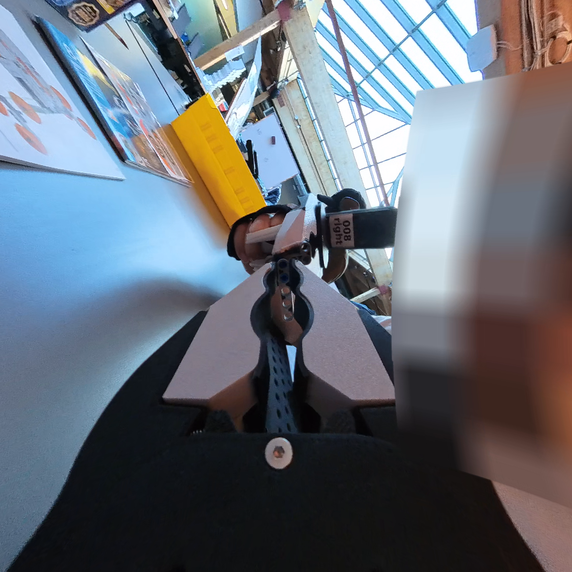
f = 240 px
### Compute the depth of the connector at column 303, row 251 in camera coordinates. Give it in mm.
162 millimeters

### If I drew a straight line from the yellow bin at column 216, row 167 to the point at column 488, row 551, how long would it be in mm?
602 millimeters

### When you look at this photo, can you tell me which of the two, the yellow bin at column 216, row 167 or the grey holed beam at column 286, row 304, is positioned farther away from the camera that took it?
the yellow bin

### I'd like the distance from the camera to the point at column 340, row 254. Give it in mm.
417 millimeters

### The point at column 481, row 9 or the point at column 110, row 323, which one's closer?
the point at column 110, row 323

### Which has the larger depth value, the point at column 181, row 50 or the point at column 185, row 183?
the point at column 181, row 50

